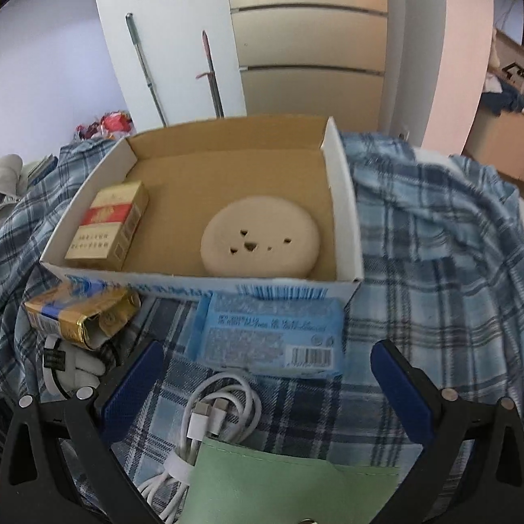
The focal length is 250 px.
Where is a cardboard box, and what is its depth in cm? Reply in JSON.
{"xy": [195, 168], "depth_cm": 23.5}
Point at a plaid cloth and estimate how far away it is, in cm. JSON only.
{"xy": [455, 284], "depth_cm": 14.4}
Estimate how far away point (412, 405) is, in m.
0.063
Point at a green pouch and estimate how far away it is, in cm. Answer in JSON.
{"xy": [238, 470], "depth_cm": 8.1}
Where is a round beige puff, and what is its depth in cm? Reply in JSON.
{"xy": [262, 237], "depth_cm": 16.3}
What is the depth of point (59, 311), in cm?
10.9
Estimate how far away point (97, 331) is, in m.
0.114
